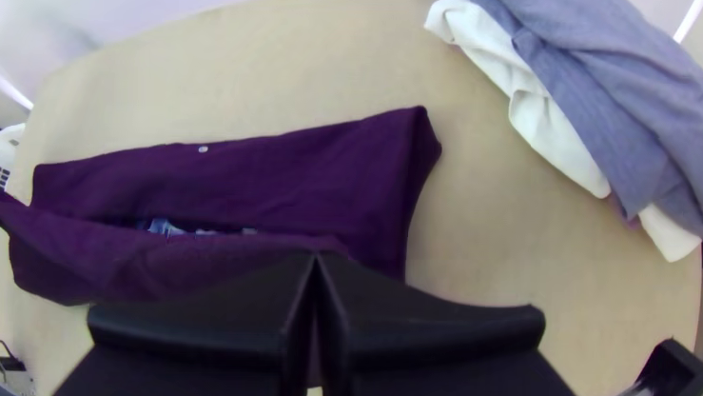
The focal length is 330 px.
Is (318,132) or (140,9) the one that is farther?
(140,9)

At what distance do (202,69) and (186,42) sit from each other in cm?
8.0

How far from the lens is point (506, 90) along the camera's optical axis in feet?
0.839

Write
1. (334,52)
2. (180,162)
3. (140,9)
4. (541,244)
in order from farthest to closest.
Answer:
(140,9) → (334,52) → (180,162) → (541,244)

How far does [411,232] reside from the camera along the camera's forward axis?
261 millimetres

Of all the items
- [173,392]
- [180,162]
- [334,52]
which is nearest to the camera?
[173,392]

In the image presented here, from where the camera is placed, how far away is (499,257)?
0.241m

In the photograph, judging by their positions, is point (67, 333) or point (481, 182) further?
point (67, 333)

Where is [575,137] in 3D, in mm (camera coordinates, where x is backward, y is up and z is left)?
(-221, 45, -187)

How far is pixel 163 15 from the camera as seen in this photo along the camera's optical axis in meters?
0.481

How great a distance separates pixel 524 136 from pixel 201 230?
29.1 centimetres

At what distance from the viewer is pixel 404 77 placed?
0.983ft

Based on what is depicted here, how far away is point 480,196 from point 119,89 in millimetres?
518

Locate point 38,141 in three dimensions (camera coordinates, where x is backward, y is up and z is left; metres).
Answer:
(-0.437, 0.104, 0.648)

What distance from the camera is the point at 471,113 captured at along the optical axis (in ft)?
0.908

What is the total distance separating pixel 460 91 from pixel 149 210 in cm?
31.7

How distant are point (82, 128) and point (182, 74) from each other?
0.230 meters

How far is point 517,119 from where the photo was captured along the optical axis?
0.804ft

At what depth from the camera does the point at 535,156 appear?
25.5 centimetres

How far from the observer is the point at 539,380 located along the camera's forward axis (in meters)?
0.036

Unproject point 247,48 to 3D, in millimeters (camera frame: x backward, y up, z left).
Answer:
(-354, 183, 124)

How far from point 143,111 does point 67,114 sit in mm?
260
